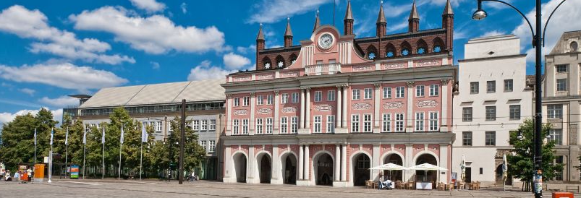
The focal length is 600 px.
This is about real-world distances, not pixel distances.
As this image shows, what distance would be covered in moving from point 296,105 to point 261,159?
9.47m

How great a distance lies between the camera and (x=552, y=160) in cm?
5673

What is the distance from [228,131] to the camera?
244 feet

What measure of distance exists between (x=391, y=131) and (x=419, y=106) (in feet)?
13.0

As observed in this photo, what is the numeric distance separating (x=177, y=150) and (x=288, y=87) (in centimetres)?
1699

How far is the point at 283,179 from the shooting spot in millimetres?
70273

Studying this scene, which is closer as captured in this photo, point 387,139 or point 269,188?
point 269,188

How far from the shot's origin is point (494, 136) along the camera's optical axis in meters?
67.0

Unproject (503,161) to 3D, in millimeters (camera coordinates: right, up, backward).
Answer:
(20916, -6134, -58146)

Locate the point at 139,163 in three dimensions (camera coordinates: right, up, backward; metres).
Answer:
(-19.47, -8.34, -77.17)

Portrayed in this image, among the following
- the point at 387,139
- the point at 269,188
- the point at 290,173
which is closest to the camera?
the point at 269,188

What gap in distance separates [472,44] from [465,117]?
868cm

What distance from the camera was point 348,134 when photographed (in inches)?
2533

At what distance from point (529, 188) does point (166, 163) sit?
4258 centimetres

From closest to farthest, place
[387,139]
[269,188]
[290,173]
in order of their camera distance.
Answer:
[269,188] < [387,139] < [290,173]

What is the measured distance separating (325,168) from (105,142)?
96.7ft

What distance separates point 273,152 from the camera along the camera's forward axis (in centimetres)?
7019

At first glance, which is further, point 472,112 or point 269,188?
point 472,112

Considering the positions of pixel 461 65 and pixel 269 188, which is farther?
pixel 461 65

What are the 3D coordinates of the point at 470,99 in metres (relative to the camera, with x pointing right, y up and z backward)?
(20.91, -0.04, -68.82)

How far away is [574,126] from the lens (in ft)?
220

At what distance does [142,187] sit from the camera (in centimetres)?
4797

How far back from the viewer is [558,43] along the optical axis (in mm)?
70194
